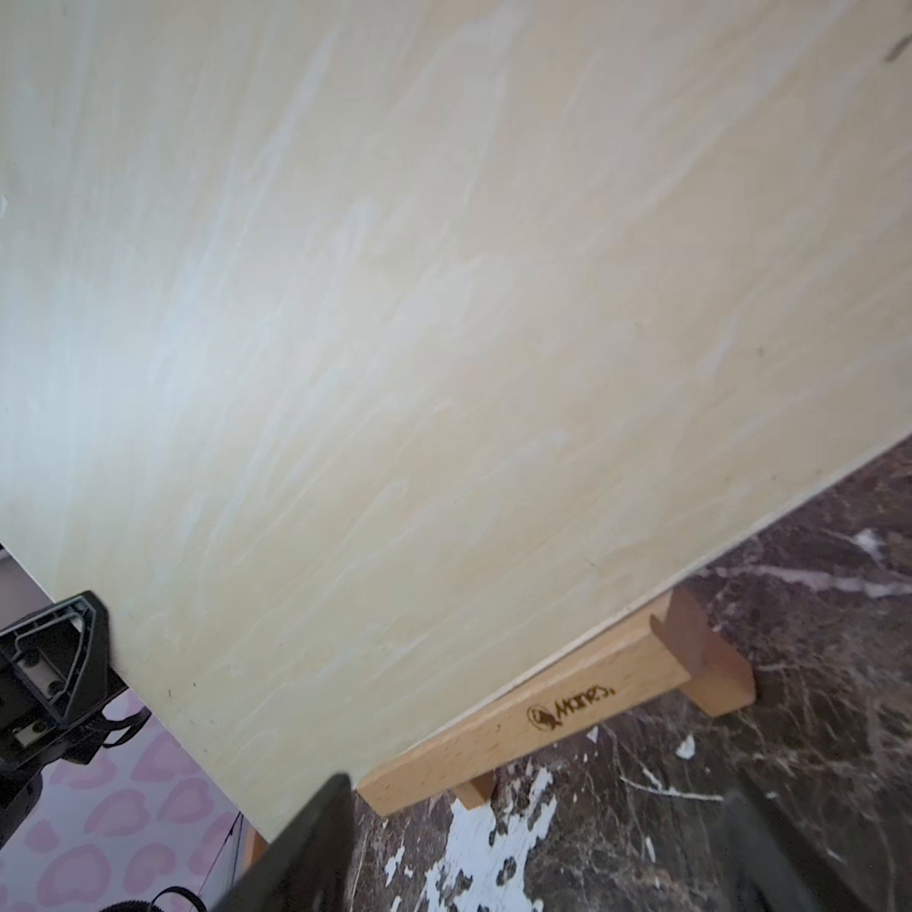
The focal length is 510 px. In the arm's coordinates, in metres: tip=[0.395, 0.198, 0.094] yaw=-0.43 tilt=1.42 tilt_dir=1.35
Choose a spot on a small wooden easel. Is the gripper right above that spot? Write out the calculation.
Small wooden easel: pixel (564, 701)
Spot straight below the gripper: (849, 849)
Gap right in the image ≈ -0.043 m
Gap up in the image ≈ 0.035 m
Image right, in the arm's axes = (cos(yaw), sin(yaw)) = (cos(-0.43), sin(-0.43)) = (0.909, -0.417)
Image up, in the arm's axes = (-sin(yaw), cos(yaw)) = (0.417, 0.909)
Move = gap right × image right + gap up × image up = -0.043 × (0.909, -0.417) + 0.035 × (0.417, 0.909) = (-0.024, 0.050) m
Goal = tip + move = (0.395, 0.198) + (-0.024, 0.050) = (0.371, 0.248) m
Distance to move = √((-0.024)² + 0.050²) = 0.055 m
Lined up (within 0.02 m)? 0.055 ≥ 0.02, so no
